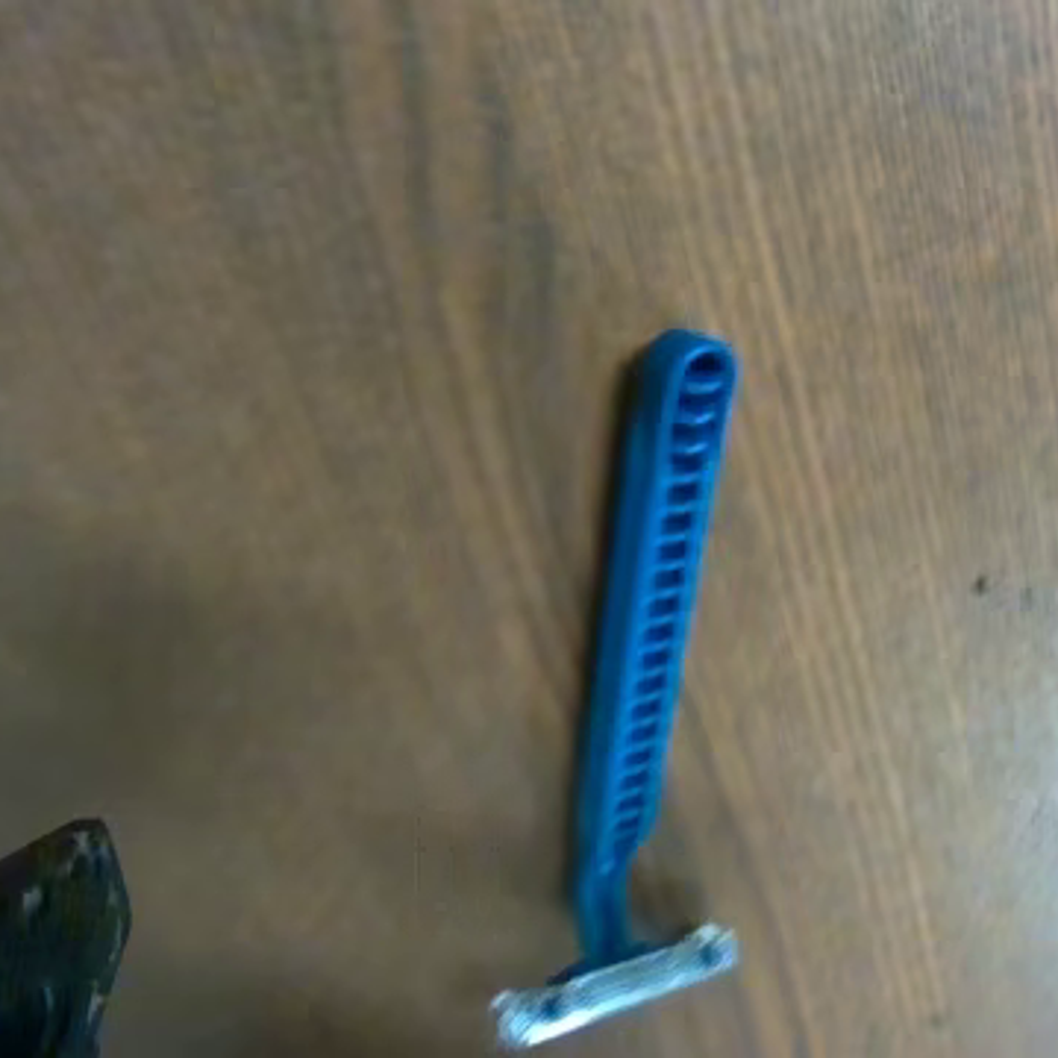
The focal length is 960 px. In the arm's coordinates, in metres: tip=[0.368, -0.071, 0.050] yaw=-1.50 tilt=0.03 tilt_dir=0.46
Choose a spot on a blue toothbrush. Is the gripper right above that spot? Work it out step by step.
Blue toothbrush: at (627, 971)
Going straight down, the gripper lands at: (588, 597)
Error right in the picture ≈ 0.008 m
Error up in the picture ≈ -0.064 m
Picture right, in the arm's axes = (cos(yaw), sin(yaw)) = (cos(-1.50), sin(-1.50)) = (0.071, -0.997)
Picture up, in the arm's axes = (-sin(yaw), cos(yaw)) = (0.997, 0.071)
Move = error right × picture right + error up × picture up = 0.008 × (0.071, -0.997) + (-0.064) × (0.997, 0.071) = (-0.063, -0.013) m
Goal = tip + move = (0.368, -0.071) + (-0.063, -0.013) = (0.305, -0.084) m
Length of the move = √((-0.063)² + (-0.013)²) = 0.064 m
Lined up (within 0.02 m)? 0.064 ≥ 0.02, so no
